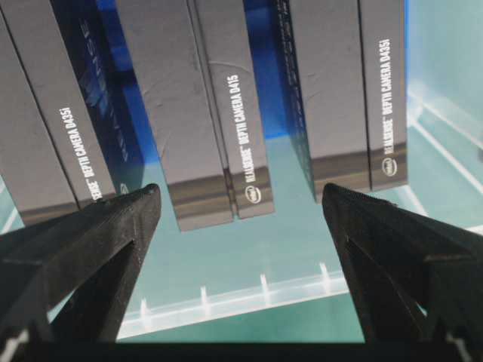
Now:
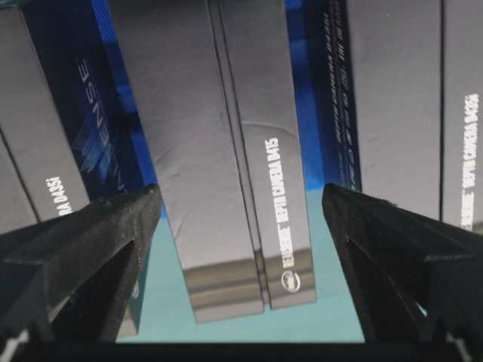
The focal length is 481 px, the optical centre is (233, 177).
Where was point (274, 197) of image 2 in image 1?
[236, 123]
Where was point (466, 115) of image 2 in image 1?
[381, 56]
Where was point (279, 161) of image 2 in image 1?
[239, 93]
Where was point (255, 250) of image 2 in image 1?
[224, 168]
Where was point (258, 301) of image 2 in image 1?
[228, 211]
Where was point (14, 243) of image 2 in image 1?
on the gripper
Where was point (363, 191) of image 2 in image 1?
[305, 118]
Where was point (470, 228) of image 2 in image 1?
[391, 149]
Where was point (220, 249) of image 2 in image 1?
[196, 167]
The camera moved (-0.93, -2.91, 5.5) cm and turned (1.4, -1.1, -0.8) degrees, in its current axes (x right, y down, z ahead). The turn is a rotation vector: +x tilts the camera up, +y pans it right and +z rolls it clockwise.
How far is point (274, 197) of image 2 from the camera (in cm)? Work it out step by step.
In image 1: (236, 123)
Lens distortion: small
With the camera's turn undone = (236, 123) rotated by (-1.4, 1.1, 0.8) degrees = (246, 135)
Parallax in y = 135 - 197 = -62 px
Pixels from centre = 135 - 177 = -42 px
Depth = (focal length * move down - pixels from centre * move ahead) / parallax = (481 * (-2.91) - (-42) * 5.5) / (-62) = (-1399.71 - (-231)) / (-62) = -1168.71 / (-62) = 18.9 cm
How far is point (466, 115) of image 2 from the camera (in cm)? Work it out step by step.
In image 1: (381, 56)
Lens distortion: small
With the camera's turn undone = (381, 56) rotated by (-1.4, 1.1, 0.8) degrees = (392, 70)
Parallax in x = 392 - 466 = -74 px
Pixels from centre = 392 - 233 = 159 px
Depth = (focal length * move right - pixels from centre * move ahead) / parallax = (481 * (-0.93) - 159 * 5.5) / (-74) = (-447.33 - 874.5) / (-74) = -1321.83 / (-74) = 17.9 cm
